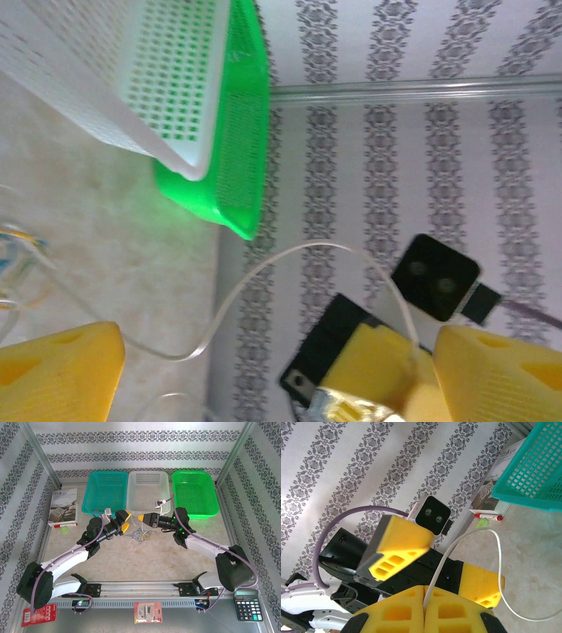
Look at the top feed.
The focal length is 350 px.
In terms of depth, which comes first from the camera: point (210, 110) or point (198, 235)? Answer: point (210, 110)
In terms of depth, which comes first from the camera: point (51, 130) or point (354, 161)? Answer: point (51, 130)
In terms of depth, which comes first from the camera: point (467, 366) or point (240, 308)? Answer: point (467, 366)
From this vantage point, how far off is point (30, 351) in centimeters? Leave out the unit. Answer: 7.3
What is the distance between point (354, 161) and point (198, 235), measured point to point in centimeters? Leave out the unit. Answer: 39.1
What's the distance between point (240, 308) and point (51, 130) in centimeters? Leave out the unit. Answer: 55.3
